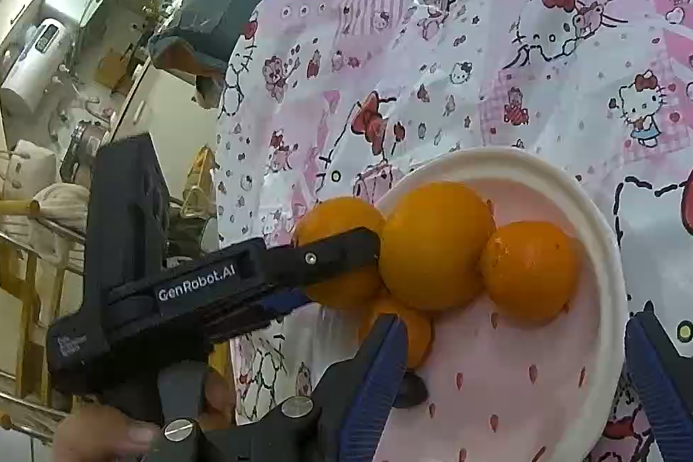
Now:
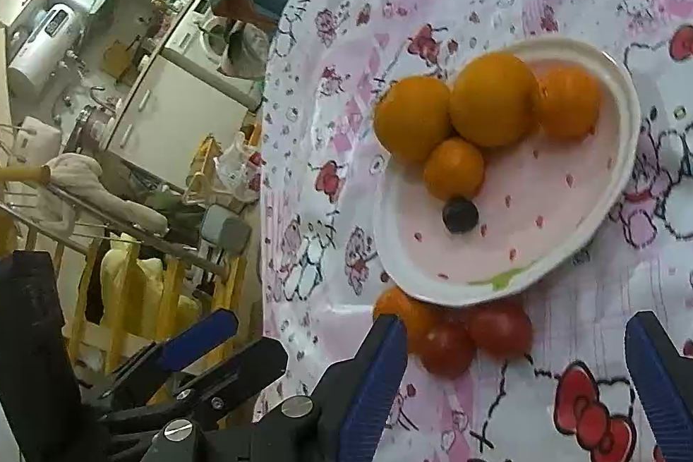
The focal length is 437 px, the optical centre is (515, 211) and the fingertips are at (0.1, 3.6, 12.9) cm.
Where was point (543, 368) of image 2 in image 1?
out of view
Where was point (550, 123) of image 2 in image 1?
[505, 302]
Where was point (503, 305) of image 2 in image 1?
out of view
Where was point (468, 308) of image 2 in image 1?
out of view
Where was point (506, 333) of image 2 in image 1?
out of view
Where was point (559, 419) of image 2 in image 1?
out of view
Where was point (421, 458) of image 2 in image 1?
out of view
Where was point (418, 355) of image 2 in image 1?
out of view
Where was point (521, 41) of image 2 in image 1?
[475, 147]
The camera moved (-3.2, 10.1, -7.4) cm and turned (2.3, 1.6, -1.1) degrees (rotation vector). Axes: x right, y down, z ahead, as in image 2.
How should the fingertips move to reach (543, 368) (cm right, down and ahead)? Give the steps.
In image 1: out of view, so can't triangulate
Depth by eye ≈ 21.5 cm
Right of the camera ≈ 1.4 cm
Down from the camera ≈ 8.1 cm
From the fingertips = (right, down, depth) - fingertips = (1.4, 8.1, 21.5) - (0.1, 3.6, 12.9) = (1.3, 4.5, 8.6) cm
Is that point where the fingertips would close? no
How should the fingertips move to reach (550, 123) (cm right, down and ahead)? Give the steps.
In image 1: (505, 302)
Lens distortion: small
With the camera's turn undone = (505, 302) rotated by (-2.3, -1.6, 1.1) degrees = (491, 320)
Disparity in y = 320 - 123 = 197 px
Pixels from centre = 320 - 211 = 109 px
Depth = (focal length × move down - pixels from centre × move ahead) / disparity = (437 × 10.1 - 109 × (-7.4)) / 197 = (4413.7 - (-806.6)) / 197 = 5220.3 / 197 = 26.5 cm
Right of the camera = (x - centre x) × depth / focal length = (550 - 515) × 26.5 / 437 = 2.1 cm
Down from the camera = (y - centre y) × depth / focal length = (123 - 211) × 26.5 / 437 = -5.3 cm
From the fingertips = (right, down, depth) - fingertips = (2.1, -5.3, 26.5) - (0.1, 3.6, 12.9) = (2.0, -8.9, 13.6) cm
Is that point where the fingertips would close? no
